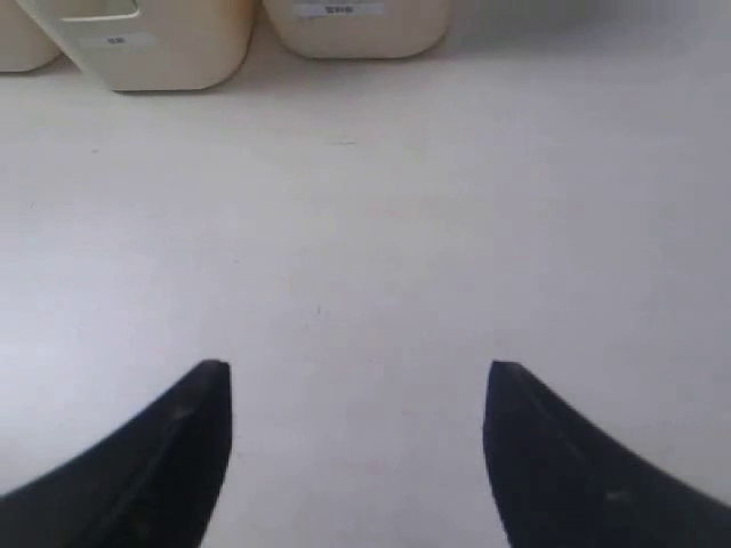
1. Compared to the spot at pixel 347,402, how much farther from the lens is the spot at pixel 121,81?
Approx. 0.137 m.
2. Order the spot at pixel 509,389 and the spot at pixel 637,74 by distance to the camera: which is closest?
The spot at pixel 509,389.
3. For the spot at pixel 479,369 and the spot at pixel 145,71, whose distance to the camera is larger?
The spot at pixel 145,71.
